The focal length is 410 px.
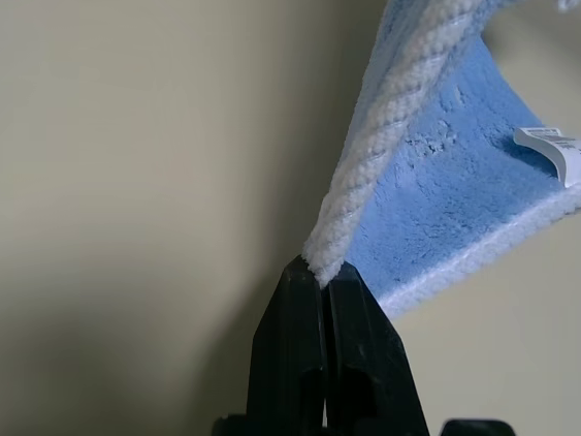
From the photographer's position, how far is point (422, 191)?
0.137 metres

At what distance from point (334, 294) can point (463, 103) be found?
107 millimetres

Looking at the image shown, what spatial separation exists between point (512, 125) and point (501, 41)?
10.9 centimetres

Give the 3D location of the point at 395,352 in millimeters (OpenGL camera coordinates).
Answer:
(20, -26, -79)

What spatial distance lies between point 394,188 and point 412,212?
0.033ft

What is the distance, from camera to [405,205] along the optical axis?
0.133 metres

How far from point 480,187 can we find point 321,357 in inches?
3.74

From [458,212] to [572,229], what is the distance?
8.3 centimetres

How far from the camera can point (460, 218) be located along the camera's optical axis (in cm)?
13.3

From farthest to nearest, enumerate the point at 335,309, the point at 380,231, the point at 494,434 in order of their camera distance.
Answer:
the point at 380,231, the point at 335,309, the point at 494,434

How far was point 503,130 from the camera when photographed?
0.516 ft

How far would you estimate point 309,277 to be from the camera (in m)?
0.100

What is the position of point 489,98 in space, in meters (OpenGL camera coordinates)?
(0.079, 0.047, -0.163)

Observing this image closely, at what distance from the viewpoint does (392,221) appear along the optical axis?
13.0cm

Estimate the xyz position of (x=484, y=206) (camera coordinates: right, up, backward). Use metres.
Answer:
(0.064, 0.004, -0.137)

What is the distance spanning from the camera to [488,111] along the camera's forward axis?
0.160m

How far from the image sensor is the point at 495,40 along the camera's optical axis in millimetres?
237

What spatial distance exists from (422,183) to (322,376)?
0.084m

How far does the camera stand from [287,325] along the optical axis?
8.4cm

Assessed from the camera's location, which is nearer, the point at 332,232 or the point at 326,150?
the point at 332,232

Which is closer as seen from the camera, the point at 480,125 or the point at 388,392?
the point at 388,392

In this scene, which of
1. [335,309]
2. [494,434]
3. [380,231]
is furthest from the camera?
[380,231]
